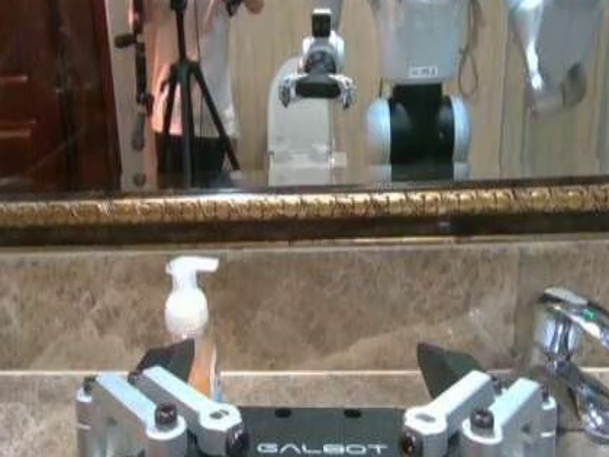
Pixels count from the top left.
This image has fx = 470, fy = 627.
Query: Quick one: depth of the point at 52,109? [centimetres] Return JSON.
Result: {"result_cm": 185.9}
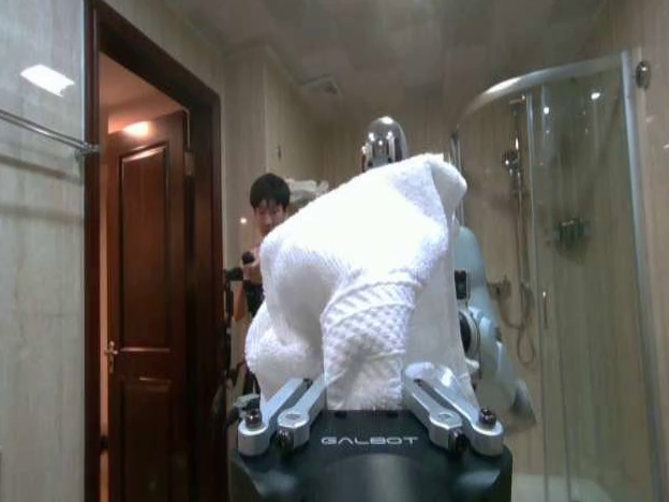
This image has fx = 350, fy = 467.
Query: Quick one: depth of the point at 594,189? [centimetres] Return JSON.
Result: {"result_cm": 201.1}
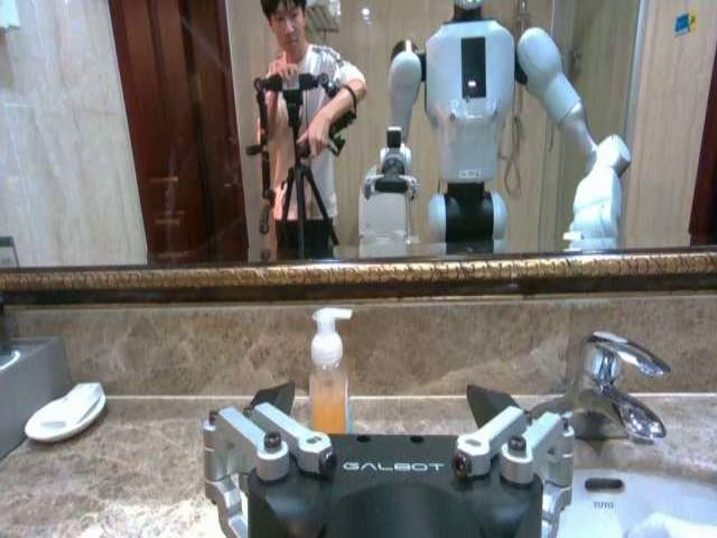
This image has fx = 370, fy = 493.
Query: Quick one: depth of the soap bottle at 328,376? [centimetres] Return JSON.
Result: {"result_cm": 47.2}
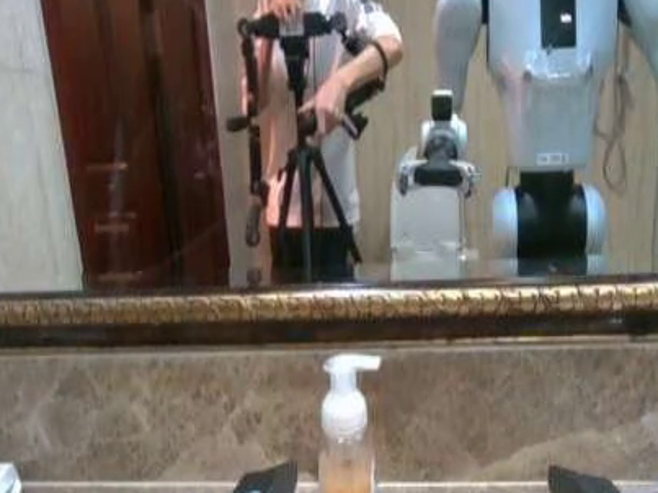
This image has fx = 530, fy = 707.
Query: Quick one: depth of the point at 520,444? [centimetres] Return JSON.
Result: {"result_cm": 54.7}
